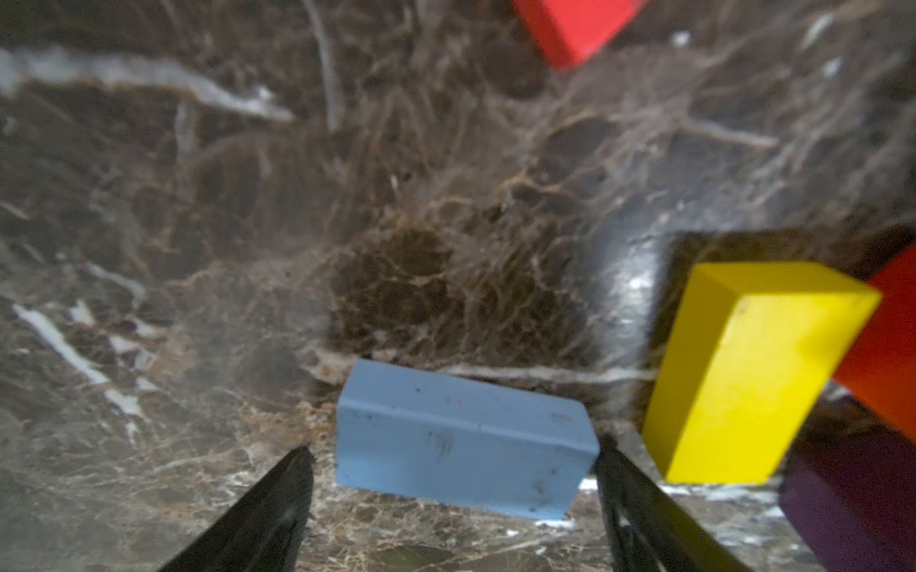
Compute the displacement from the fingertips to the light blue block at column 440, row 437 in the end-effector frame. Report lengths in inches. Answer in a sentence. Head 0.1 inches left, 1.0 inches up and 0.5 inches back.
